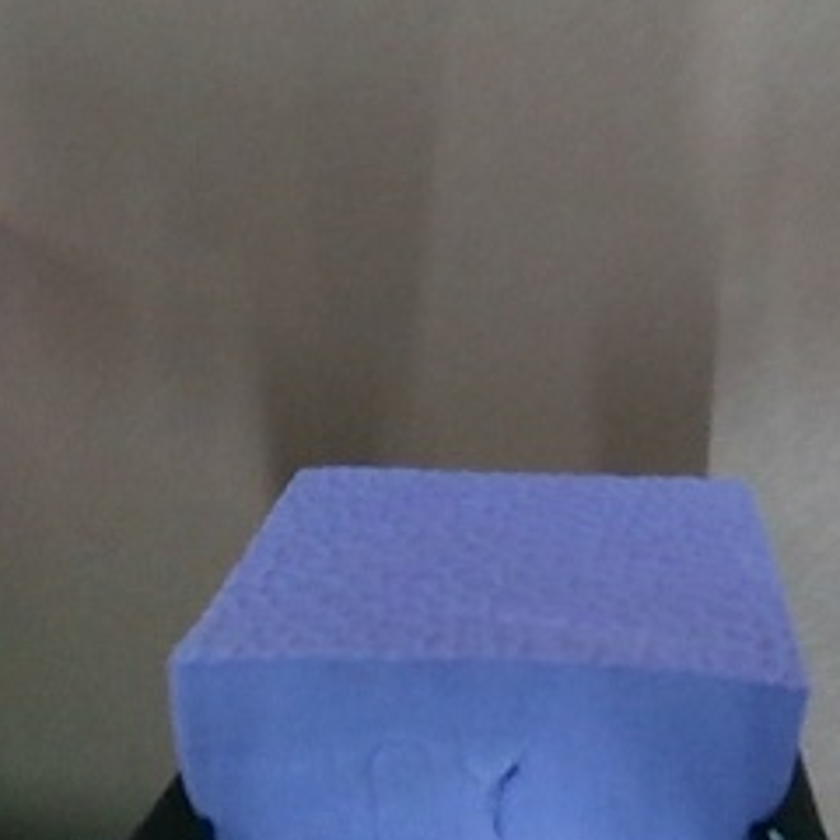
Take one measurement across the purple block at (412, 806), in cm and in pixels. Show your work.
Actual span ≈ 5.6 cm
Edges: (197, 806), (771, 806)
Span in the image = 771 - 197 = 574 px
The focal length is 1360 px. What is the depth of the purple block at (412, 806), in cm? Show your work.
Depth = focal length × actual span / span in the image = 1360 × 5.6 / 574 = 13.3 cm
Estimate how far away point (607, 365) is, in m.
0.207
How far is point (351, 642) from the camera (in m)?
0.129
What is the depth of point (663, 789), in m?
0.129
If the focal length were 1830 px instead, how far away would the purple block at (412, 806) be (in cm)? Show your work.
Depth = focal length × actual span / span in the image = 1830 × 5.6 / 574 = 17.9 cm
